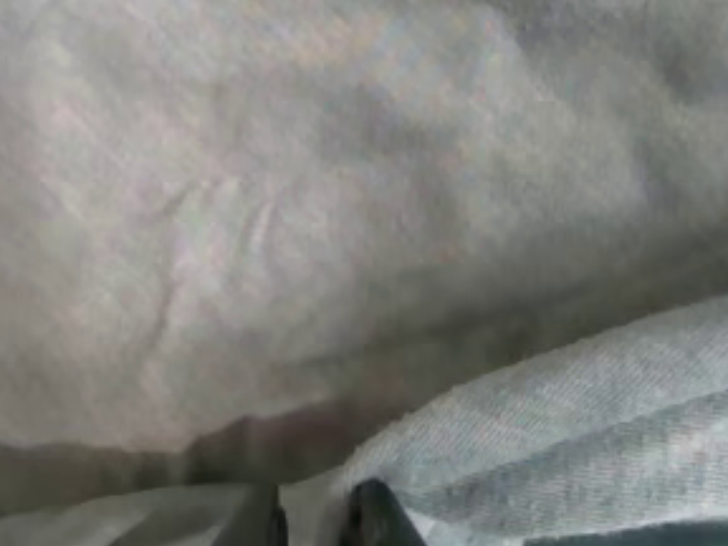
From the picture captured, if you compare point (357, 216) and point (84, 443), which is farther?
point (84, 443)

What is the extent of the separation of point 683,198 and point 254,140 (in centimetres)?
6.5

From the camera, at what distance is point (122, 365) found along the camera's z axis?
0.481 ft

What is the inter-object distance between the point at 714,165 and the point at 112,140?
0.096 metres

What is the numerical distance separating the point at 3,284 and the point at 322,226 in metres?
0.066

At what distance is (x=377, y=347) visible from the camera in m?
0.132

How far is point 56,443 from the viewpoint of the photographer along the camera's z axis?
6.01 inches

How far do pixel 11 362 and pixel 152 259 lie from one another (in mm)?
38

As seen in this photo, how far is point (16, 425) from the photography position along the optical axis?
15.5 cm

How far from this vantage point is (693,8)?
0.360 ft

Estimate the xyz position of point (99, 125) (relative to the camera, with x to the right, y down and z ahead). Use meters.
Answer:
(-0.046, -0.026, 0.140)

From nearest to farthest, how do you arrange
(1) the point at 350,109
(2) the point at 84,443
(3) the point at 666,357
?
(3) the point at 666,357
(1) the point at 350,109
(2) the point at 84,443

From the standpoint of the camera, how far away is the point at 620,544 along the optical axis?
0.380 ft

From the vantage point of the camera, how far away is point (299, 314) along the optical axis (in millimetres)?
135

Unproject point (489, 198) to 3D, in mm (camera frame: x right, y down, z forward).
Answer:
(18, -11, 122)

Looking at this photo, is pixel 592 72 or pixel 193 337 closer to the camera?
pixel 592 72

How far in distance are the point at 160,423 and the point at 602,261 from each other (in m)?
0.080

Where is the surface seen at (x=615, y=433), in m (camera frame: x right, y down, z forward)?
(0.031, 0.020, 0.103)

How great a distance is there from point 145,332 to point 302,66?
0.178 feet

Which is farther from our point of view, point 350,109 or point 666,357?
point 350,109

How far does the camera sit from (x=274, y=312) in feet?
0.447

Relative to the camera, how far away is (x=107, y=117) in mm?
139

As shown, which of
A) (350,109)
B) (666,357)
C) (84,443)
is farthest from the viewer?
(84,443)
